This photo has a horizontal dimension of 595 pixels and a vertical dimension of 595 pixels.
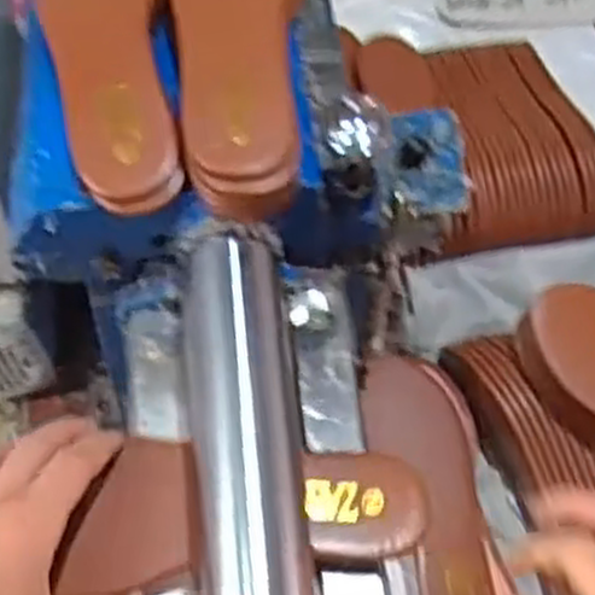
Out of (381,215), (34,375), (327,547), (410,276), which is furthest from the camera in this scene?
(410,276)

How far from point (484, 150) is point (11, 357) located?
0.45m

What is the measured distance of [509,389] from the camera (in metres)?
0.76

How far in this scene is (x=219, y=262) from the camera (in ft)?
1.68

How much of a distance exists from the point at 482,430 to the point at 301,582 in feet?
1.24

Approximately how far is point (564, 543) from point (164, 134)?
0.29 meters

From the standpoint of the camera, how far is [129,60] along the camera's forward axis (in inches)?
20.80

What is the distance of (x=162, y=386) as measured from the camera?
561 millimetres

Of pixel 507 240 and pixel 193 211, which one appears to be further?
pixel 507 240

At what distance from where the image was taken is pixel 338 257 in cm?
60.3

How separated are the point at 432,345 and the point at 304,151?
0.35m

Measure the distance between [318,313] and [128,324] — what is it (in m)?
0.12

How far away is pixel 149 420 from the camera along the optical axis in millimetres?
545

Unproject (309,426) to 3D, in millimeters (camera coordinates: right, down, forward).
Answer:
(6, 71, 539)

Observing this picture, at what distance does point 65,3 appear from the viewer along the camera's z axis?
541 mm

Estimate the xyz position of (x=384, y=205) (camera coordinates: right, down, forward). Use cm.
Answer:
(5.1, -5.4, 57.1)

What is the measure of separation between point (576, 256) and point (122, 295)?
47.0cm

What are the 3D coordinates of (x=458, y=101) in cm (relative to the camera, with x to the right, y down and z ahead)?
(14.8, -18.1, 89.6)

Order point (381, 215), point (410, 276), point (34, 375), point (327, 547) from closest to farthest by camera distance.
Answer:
point (327, 547) → point (381, 215) → point (34, 375) → point (410, 276)

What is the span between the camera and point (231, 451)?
0.46 meters

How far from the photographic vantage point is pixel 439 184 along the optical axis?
2.096 ft

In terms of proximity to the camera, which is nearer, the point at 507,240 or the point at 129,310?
the point at 129,310

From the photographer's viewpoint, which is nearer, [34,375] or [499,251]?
[34,375]
